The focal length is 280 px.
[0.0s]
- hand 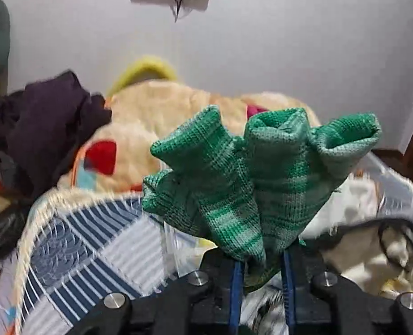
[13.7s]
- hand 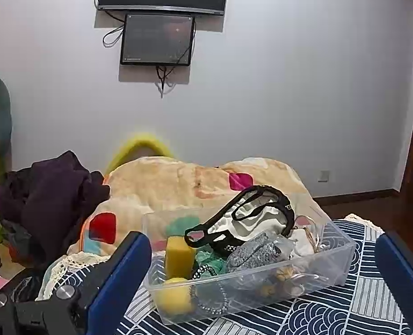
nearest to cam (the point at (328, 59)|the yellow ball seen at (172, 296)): The yellow ball seen at (172, 296).
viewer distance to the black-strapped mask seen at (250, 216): 39.3 cm.
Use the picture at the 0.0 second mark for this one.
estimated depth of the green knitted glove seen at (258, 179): 8.7 cm.
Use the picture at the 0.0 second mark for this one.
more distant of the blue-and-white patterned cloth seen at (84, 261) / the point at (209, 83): The point at (209, 83).
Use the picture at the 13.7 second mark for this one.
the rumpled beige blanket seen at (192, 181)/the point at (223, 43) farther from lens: The point at (223, 43).
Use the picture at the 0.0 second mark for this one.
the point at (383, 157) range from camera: 204.7 cm.
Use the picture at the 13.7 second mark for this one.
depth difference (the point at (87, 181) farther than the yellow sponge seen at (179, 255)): 42.5 cm.
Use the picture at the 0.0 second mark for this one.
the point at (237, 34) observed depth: 140.6 cm.
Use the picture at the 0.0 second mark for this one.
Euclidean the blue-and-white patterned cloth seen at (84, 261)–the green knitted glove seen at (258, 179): 23.9 cm.
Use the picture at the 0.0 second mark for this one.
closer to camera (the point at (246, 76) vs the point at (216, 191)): The point at (216, 191).
